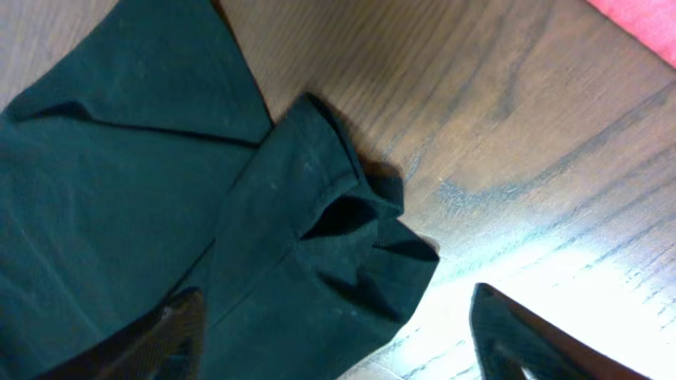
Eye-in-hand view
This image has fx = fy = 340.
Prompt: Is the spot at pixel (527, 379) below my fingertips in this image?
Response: yes

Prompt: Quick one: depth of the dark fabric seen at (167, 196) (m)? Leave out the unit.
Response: 0.250

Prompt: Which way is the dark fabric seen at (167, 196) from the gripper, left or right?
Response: left

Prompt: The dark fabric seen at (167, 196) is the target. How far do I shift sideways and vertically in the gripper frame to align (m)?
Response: left by 0.123, down by 0.038

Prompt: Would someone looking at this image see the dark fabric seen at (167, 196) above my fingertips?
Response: yes

